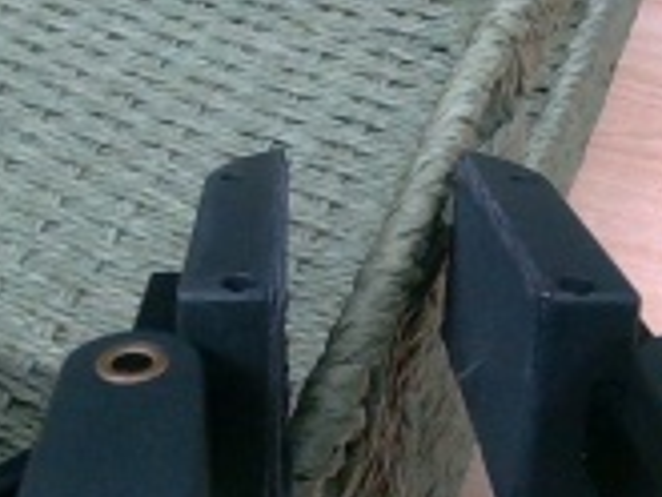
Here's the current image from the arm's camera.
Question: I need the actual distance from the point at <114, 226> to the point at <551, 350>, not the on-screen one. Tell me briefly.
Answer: The distance separating the point at <114, 226> and the point at <551, 350> is roughly 7.5 inches.

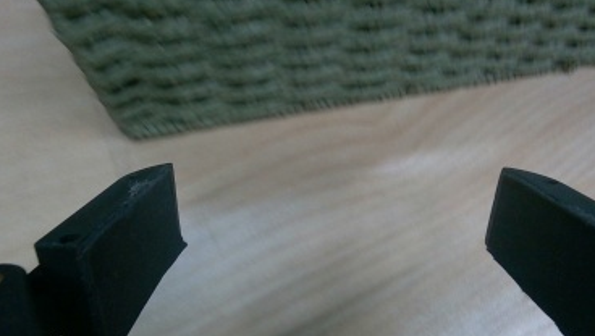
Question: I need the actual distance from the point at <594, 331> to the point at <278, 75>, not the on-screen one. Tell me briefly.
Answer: The distance separating the point at <594, 331> and the point at <278, 75> is roughly 5.3 inches.

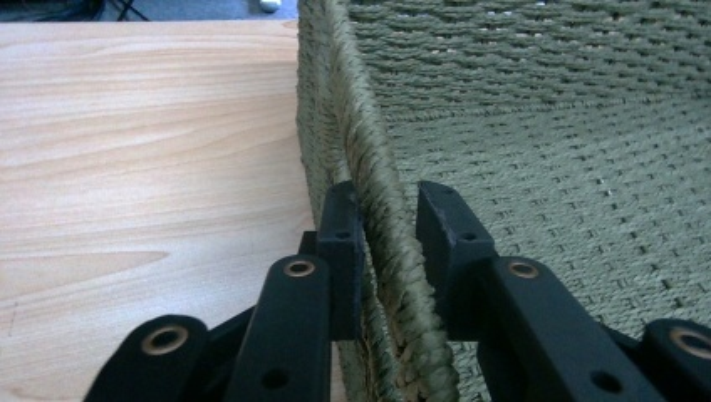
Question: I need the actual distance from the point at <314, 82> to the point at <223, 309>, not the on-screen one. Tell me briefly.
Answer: The distance separating the point at <314, 82> and the point at <223, 309> is roughly 4.4 inches.

